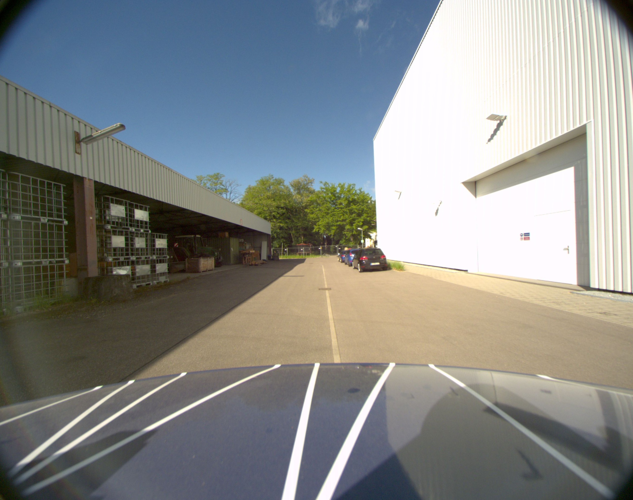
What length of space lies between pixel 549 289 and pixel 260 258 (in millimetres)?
25780

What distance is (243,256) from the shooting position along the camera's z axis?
24003mm

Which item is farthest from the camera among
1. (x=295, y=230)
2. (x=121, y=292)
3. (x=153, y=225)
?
(x=295, y=230)

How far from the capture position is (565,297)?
596 cm

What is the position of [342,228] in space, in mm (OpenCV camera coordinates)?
(5065, -4803, 45060)

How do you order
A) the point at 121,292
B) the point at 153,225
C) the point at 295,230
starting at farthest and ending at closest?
the point at 295,230, the point at 153,225, the point at 121,292

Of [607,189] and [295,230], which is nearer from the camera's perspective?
[607,189]

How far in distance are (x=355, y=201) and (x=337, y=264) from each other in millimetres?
24507

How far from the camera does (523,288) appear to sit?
7311 millimetres

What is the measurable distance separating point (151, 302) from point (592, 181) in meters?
12.9

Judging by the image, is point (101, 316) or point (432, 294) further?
point (432, 294)

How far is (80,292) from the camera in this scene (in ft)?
22.9

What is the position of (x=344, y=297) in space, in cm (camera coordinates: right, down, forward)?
(93, 158, 782)

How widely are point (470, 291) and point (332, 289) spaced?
4.89 m

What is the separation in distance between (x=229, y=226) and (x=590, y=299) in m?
32.5

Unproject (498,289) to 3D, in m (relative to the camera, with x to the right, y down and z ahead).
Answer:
(5.93, 1.23, 7.32)

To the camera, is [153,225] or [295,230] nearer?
[153,225]

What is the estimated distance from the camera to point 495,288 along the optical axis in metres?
7.44

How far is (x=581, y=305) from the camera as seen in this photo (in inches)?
204

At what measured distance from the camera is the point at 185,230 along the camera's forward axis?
98.1 ft

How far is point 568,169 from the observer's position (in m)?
6.71

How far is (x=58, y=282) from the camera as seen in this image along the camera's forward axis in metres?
7.25

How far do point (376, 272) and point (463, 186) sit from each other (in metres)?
6.60
